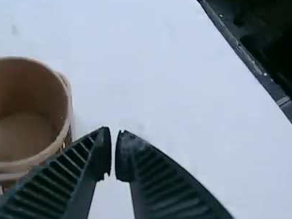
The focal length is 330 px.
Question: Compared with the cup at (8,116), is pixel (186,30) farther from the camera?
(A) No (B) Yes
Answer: B

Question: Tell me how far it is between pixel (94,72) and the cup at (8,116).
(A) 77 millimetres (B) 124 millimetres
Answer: B

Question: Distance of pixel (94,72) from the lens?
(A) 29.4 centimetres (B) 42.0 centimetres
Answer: B

